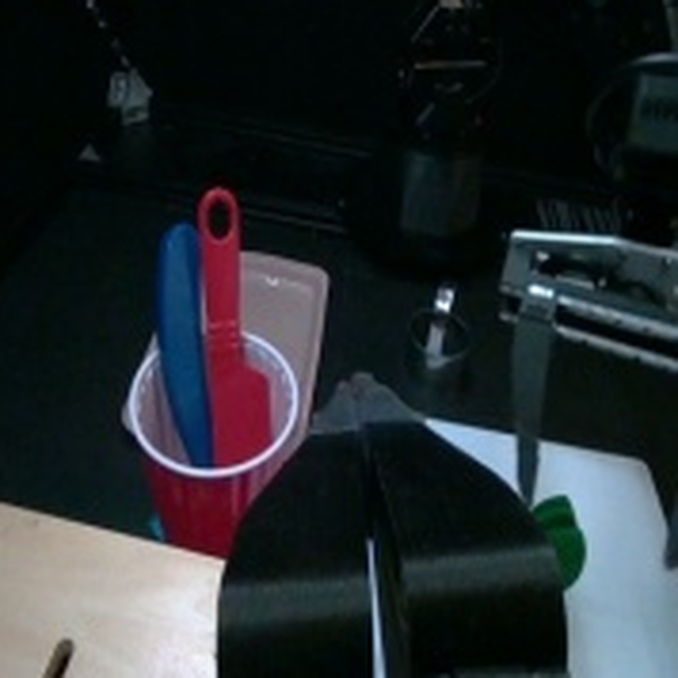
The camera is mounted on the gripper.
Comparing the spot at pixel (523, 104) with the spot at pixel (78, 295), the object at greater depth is the spot at pixel (523, 104).
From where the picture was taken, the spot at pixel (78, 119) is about 688 mm away.
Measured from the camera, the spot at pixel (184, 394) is 364 mm away.
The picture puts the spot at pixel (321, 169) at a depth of 754 mm.
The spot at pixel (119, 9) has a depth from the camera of 740 mm.
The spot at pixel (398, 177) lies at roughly 658 mm from the camera.
